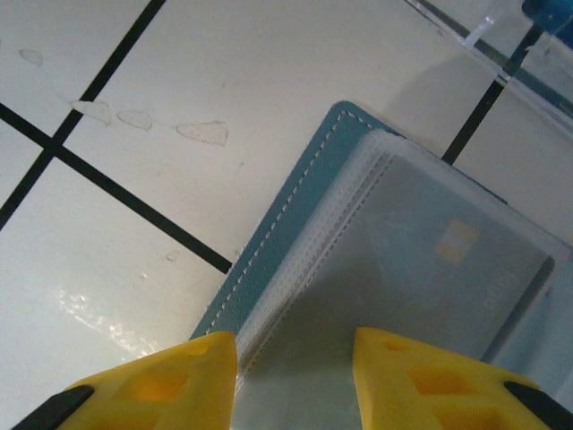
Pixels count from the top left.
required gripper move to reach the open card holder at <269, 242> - 1cm to the left, 2cm up, 2cm forward
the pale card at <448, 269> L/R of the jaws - Right
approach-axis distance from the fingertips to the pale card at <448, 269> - 1cm
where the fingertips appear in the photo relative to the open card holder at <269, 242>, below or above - Below
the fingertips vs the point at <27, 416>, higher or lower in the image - Higher
